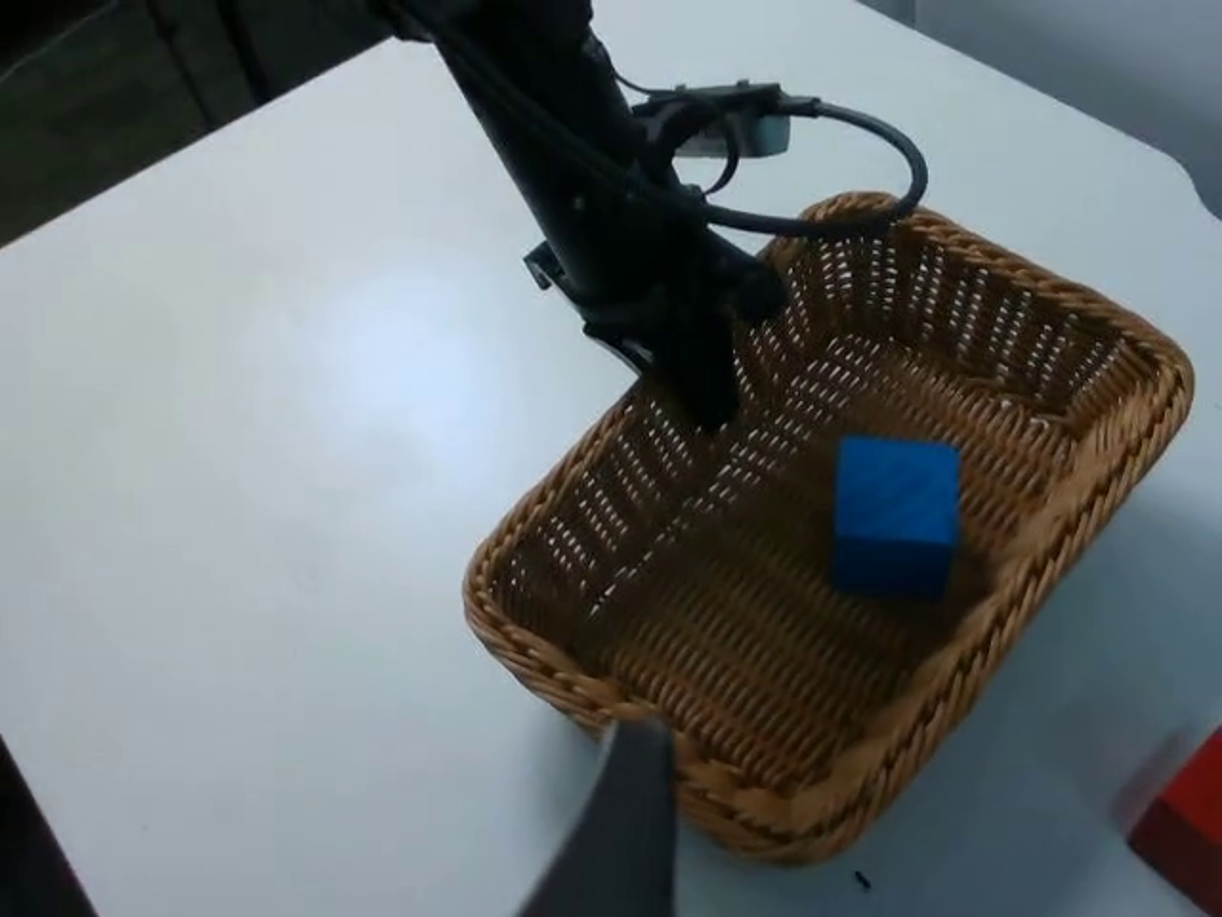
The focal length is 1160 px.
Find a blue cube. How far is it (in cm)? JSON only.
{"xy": [898, 486], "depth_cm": 50.0}
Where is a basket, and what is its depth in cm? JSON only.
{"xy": [652, 581], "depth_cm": 55.3}
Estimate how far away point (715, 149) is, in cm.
51.4
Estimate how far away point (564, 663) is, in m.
0.45
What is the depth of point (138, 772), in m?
0.53
